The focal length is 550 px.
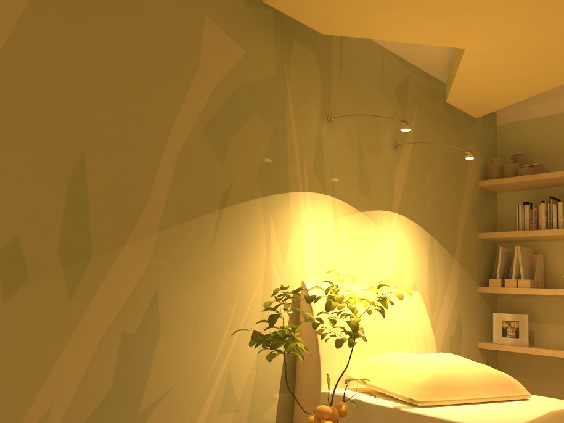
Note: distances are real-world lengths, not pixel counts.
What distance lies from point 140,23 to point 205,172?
68 centimetres

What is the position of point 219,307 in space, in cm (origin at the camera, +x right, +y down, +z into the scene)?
(-28, 43, 244)

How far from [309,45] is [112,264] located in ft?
5.31

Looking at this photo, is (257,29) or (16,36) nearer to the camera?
(16,36)

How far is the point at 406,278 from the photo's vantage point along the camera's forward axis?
3.42 m

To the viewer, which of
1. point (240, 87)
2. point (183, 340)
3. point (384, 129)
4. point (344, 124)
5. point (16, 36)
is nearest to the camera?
point (16, 36)

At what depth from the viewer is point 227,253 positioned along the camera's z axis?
249cm

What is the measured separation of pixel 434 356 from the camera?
2.69 m

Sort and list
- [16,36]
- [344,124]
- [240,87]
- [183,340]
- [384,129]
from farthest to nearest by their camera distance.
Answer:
[384,129] > [344,124] > [240,87] > [183,340] > [16,36]

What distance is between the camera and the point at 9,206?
1875 mm

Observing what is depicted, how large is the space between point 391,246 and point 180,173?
1531mm

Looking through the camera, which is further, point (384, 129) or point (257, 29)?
point (384, 129)

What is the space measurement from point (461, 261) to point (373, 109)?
1.35m

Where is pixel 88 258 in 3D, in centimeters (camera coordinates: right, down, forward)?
(-72, 17, 205)

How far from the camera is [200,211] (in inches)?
94.8

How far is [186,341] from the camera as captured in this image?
2310 mm

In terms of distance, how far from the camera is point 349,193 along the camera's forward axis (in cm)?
311

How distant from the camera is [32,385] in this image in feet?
6.18

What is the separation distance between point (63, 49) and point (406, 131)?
1.57 m

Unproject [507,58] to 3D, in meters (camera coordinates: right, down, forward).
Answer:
(1.22, -0.83, 2.95)

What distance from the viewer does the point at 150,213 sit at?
224 centimetres

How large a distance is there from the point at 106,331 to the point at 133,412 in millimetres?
338

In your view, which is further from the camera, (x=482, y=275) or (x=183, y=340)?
(x=482, y=275)
